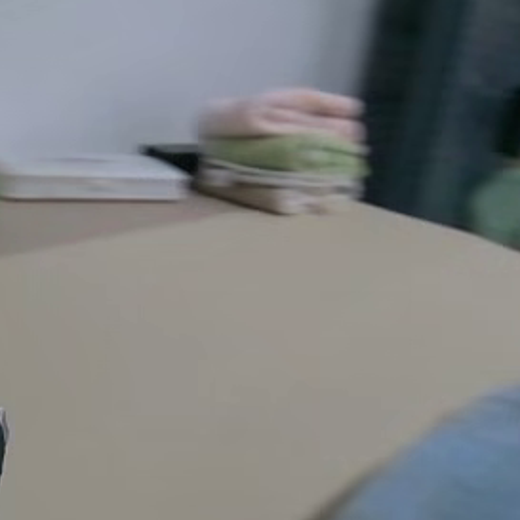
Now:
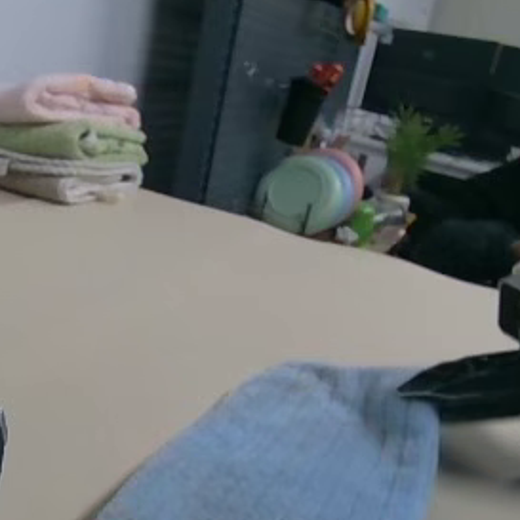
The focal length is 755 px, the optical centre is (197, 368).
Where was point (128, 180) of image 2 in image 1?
[343, 192]
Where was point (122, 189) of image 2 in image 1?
[337, 201]
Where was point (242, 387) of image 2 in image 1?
[467, 405]
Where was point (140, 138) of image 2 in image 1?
[355, 150]
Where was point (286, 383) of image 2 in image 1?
[516, 405]
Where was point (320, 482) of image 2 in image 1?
out of view
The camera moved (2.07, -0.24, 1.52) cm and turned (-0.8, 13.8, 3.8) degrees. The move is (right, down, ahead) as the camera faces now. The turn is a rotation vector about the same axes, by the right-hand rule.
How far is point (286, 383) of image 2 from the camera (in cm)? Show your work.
Match in image 1: (516, 405)
Lens distortion: small
With the camera's turn undone = (516, 405) rotated by (0.8, -13.8, -3.8) degrees = (319, 378)
Parallax in x = 319 - 286 = 33 px
Pixels from centre = 319 - 197 = 122 px
Depth = (focal length * move right - pixels from centre * move ahead) / parallax = (755 * 2.07 - 122 * 1.52) / 33 = (1562.85 - 185.44) / 33 = 1377.41 / 33 = 41.7 cm
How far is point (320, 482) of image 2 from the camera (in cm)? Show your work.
Match in image 1: out of view, so can't triangulate
Depth ~ 33.1 cm
